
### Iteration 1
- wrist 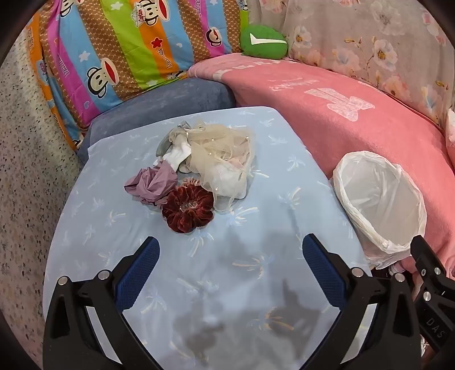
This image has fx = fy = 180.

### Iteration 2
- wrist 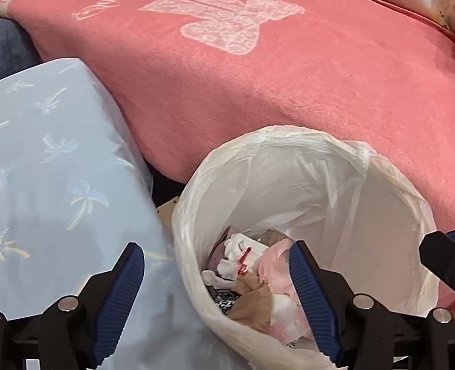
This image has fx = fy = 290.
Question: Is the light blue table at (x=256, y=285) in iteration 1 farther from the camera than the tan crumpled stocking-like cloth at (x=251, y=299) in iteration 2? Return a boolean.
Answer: false

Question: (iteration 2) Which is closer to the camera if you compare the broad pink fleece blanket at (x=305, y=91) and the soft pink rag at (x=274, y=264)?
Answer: the broad pink fleece blanket

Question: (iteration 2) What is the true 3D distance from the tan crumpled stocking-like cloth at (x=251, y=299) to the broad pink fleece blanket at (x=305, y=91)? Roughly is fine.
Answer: 0.26 meters

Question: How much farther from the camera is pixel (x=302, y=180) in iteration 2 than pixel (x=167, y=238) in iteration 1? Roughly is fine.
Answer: 0.08 meters

